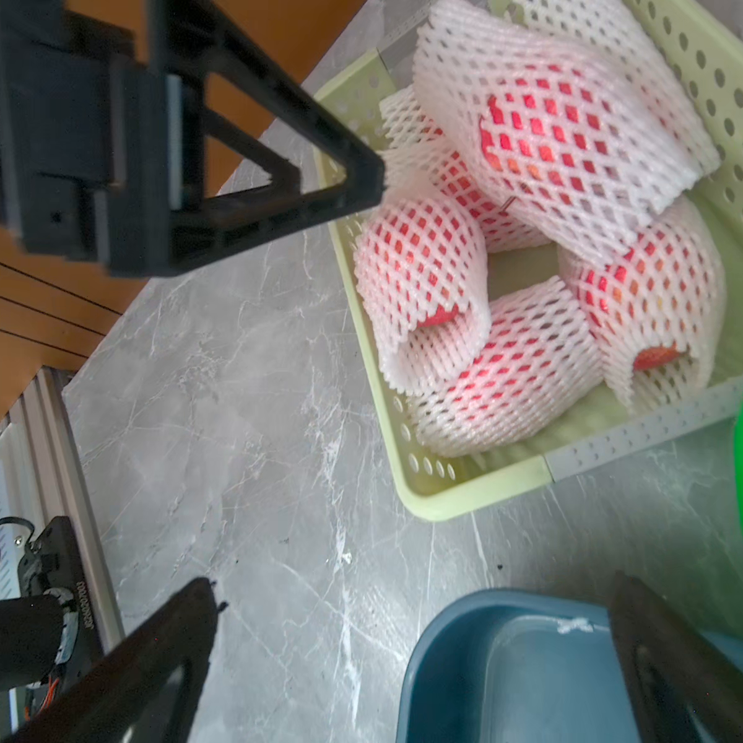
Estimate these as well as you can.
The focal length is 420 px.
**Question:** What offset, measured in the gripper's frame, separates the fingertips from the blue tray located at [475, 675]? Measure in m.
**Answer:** 0.032 m to the right, 0.149 m down, 0.066 m forward

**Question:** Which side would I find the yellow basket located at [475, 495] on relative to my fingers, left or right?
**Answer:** right

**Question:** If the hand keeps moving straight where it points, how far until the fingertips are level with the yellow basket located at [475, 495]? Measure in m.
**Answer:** about 0.069 m

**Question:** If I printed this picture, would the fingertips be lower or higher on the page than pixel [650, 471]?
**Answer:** lower

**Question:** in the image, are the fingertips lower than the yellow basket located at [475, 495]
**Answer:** yes

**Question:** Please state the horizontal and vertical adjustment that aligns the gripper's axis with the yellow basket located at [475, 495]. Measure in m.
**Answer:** 0.024 m to the right, 0.035 m down

